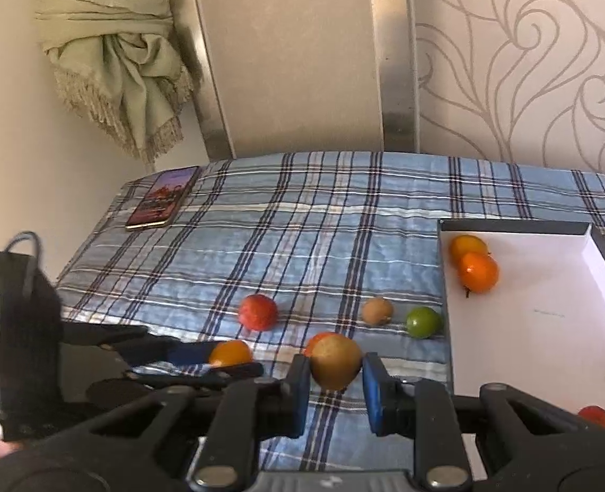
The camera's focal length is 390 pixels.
Give me the depth of the point at <452, 296>.
Answer:
13.2 inches.
Distance of the point at <470, 234> from the lens?
Answer:
14.5 inches.
Which is nearer to us in this shot, the point at <597, 372> or the point at <320, 308>?
Answer:
The point at <597, 372>.
Determine whether the point at <591, 352> is positioned at a distance of less than 20 inches from the camera. Yes or no?
Answer:
Yes.
How far do you reckon the point at <597, 372> is from the point at <303, 63>?
Answer:
22.7 inches.
